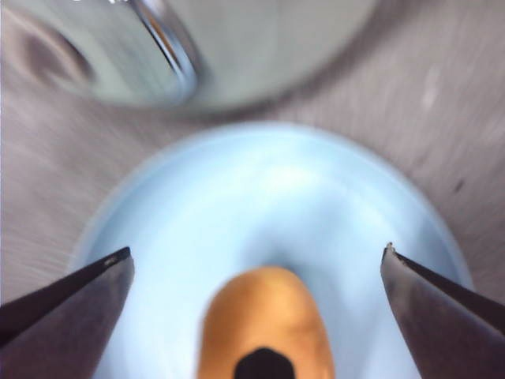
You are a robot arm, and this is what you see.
Does the TCP fall short of the wide matte light blue plate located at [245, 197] after 0.1 m along its heading? True or false?
Answer: False.
How distant is the oval orange-brown potato from the gripper fingertips?
Answer: Roughly 0.023 m.
